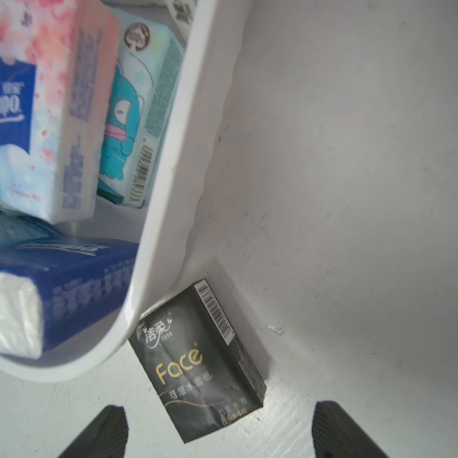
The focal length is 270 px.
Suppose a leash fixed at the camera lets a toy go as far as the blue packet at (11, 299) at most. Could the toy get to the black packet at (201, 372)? No.
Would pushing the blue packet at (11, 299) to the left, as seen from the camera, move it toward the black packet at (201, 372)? No.
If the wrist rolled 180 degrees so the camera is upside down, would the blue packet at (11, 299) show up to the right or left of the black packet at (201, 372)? Right.
